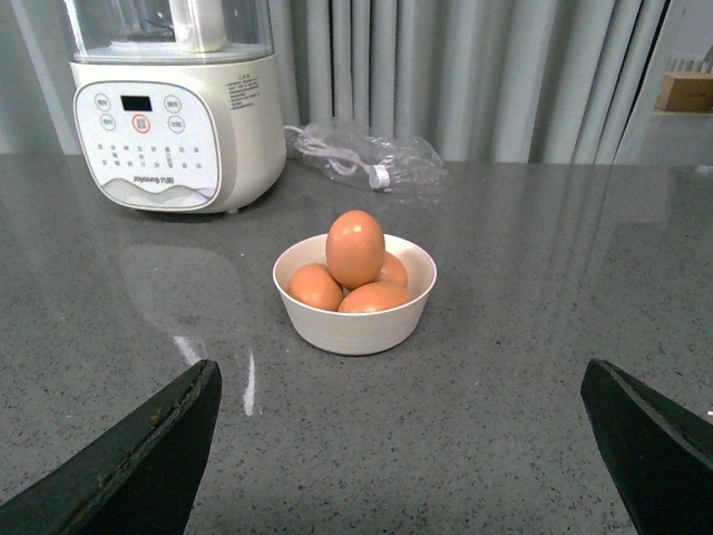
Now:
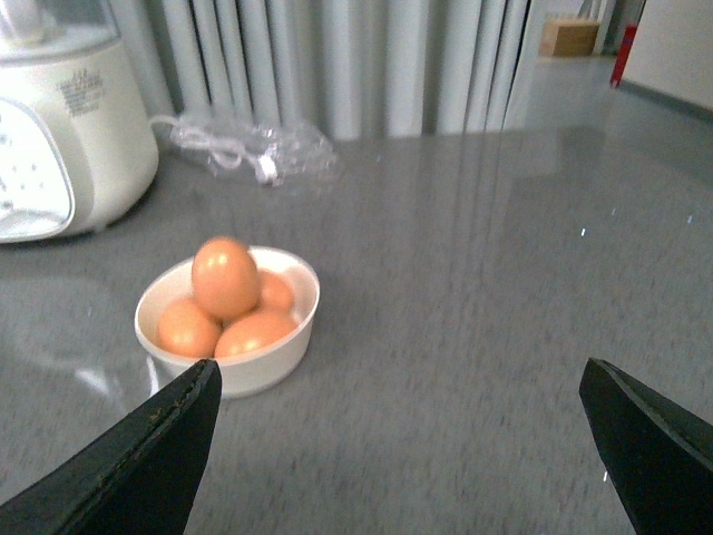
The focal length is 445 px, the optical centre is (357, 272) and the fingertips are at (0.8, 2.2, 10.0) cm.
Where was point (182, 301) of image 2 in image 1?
[312, 264]
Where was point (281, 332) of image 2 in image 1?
[398, 302]
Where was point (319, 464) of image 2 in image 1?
[426, 421]
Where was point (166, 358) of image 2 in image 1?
[299, 305]
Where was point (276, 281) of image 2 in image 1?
[394, 262]
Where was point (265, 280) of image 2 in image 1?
[385, 259]
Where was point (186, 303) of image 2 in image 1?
[316, 267]
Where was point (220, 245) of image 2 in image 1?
[355, 216]
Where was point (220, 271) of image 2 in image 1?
[353, 238]
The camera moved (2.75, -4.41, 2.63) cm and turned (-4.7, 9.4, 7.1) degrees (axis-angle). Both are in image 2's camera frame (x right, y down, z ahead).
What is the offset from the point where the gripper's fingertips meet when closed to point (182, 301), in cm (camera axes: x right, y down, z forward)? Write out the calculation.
Same point in image 1: (312, 264)
Lens distortion: small
Corrected for the turn = (312, 264) rotated by (4.7, -9.4, -7.1) degrees = (233, 237)
Shift in y = 237 - 301 = -64 px
Pixels from centre = 237 - 272 = -35 px
Depth = (focal length * move down - pixels from centre * move ahead) / shift = (445 * (-4.41) - (-35) * 2.63) / (-64) = (-1962.45 - (-92.05)) / (-64) = -1870.4 / (-64) = 29.2 cm
Right of the camera = (x - centre x) * depth / focal length = (182 - 357) * 29.2 / 445 = -11.5 cm
Down from the camera = (y - centre y) * depth / focal length = (301 - 272) * 29.2 / 445 = 1.9 cm
Offset = (right, down, depth) - fingertips = (-11.5, 1.9, 29.2) - (0.8, 2.2, 10.0) = (-12.3, -0.3, 19.2) cm
Between the fingers? no
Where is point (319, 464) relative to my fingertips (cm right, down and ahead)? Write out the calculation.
Same point in image 1: (426, 421)
Lens distortion: small
Corrected for the turn = (426, 421) rotated by (4.7, -9.4, -7.1) degrees = (367, 375)
Shift in y = 375 - 464 = -89 px
Pixels from centre = 375 - 272 = 103 px
Depth = (focal length * move down - pixels from centre * move ahead) / shift = (445 * (-4.41) - 103 * 2.63) / (-89) = (-1962.45 - 270.89) / (-89) = -2233.34 / (-89) = 25.1 cm
Right of the camera = (x - centre x) * depth / focal length = (319 - 357) * 25.1 / 445 = -2.1 cm
Down from the camera = (y - centre y) * depth / focal length = (464 - 272) * 25.1 / 445 = 10.8 cm
Offset = (right, down, depth) - fingertips = (-2.1, 10.8, 25.1) - (0.8, 2.2, 10.0) = (-2.9, 8.6, 15.1) cm
Between the fingers? no
